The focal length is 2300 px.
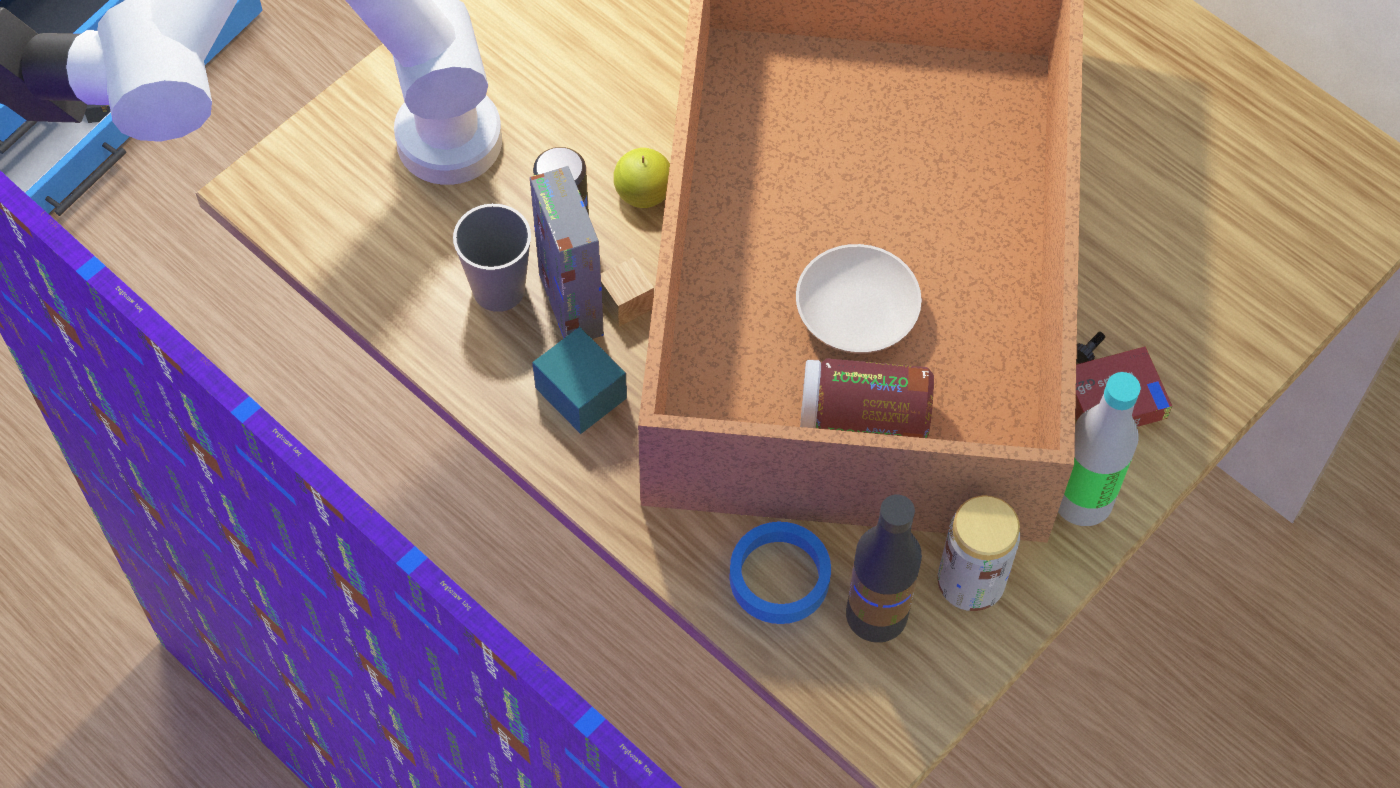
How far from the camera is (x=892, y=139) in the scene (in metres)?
2.470

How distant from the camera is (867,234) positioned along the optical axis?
2.412 metres

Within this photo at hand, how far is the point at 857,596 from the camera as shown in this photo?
2132 mm

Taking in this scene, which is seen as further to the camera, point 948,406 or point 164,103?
point 948,406

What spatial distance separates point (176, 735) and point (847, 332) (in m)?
1.178

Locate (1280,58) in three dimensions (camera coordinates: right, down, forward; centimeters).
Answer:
(63.8, -36.8, 252.6)

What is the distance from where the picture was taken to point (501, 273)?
2283 mm

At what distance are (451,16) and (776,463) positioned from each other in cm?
57.1

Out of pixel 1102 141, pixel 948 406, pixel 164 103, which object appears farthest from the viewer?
pixel 1102 141

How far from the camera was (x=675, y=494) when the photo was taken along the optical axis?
2.233 m

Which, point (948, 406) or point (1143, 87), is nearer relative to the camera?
point (948, 406)

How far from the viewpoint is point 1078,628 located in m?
3.092

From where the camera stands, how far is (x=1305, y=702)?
304.5 cm

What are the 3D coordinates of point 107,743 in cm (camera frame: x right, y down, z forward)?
(-77.3, 45.6, 300.0)

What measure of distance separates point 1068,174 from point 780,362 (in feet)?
1.130

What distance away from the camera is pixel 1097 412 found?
211.0 cm

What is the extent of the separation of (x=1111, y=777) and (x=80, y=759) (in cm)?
134.1
